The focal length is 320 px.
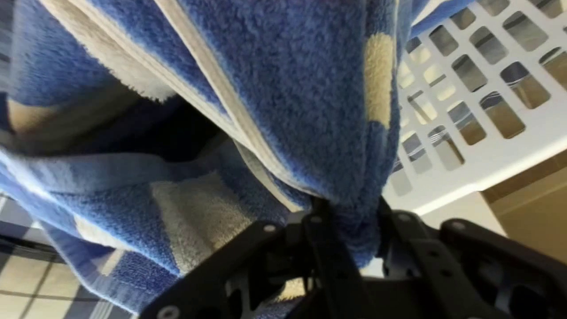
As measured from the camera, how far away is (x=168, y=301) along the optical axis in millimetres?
85

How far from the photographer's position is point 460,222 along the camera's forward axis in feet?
0.400

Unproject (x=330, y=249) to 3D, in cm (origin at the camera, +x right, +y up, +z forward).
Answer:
(1.4, -2.7, 10.0)

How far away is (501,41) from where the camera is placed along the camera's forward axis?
37.9 cm

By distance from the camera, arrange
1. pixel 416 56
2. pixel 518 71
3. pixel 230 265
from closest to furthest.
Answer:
pixel 230 265
pixel 518 71
pixel 416 56

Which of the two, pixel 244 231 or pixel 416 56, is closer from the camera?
pixel 244 231

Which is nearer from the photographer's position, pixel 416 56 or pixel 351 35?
pixel 351 35

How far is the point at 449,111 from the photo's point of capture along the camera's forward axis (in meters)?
0.414

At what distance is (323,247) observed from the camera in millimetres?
102

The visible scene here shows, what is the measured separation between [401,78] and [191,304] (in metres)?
0.461

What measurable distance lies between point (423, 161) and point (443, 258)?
0.342 meters

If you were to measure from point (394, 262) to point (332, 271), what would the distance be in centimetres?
4.1

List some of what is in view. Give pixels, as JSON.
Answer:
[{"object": "hem", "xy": [102, 285]}]

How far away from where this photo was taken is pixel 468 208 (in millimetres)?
1120

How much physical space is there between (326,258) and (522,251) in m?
0.065

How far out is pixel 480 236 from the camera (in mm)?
113

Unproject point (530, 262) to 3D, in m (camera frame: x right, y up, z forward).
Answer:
(0.075, -0.031, 0.099)

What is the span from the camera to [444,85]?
0.424m
